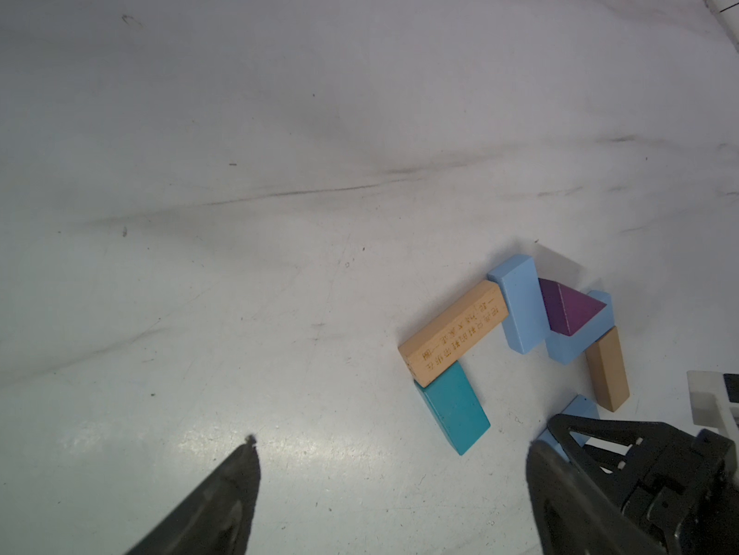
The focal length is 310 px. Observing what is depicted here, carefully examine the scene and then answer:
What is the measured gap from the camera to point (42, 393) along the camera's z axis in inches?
5.36

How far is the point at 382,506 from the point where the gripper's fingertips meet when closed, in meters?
0.15

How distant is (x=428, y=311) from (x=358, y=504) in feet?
0.42

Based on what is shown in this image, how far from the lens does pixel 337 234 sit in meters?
0.17

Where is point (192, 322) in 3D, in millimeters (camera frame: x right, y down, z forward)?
(-84, 20, 152)

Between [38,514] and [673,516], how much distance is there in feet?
1.00

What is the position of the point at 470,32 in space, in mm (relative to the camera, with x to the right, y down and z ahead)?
(59, -133, 178)

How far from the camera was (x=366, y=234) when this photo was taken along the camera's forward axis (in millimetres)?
176

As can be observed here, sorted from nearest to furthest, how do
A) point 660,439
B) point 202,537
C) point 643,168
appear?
point 202,537
point 660,439
point 643,168

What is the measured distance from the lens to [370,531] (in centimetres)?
21.1

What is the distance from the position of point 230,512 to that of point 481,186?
0.20 m

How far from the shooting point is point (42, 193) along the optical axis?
126mm

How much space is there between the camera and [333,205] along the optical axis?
166 millimetres

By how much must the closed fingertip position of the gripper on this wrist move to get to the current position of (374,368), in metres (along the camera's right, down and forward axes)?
(0.000, 0.002, 0.096)

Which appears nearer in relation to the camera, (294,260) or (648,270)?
(294,260)

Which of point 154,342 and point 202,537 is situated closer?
point 202,537

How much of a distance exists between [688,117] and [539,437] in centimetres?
29.5

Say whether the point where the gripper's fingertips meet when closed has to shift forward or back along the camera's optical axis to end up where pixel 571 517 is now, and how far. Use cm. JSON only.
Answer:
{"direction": "back", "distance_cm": 2.8}

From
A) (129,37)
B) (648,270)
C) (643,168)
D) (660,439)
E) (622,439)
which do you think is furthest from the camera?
(648,270)

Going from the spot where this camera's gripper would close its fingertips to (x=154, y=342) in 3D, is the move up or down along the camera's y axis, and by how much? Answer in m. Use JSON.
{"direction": "up", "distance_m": 0.022}

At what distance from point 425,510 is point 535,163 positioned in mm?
245

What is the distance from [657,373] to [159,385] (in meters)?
0.43

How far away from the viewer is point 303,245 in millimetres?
164

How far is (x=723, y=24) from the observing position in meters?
0.27

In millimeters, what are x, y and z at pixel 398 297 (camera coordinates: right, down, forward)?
(19, 11, 190)

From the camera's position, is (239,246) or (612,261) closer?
(239,246)

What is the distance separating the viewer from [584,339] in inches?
9.31
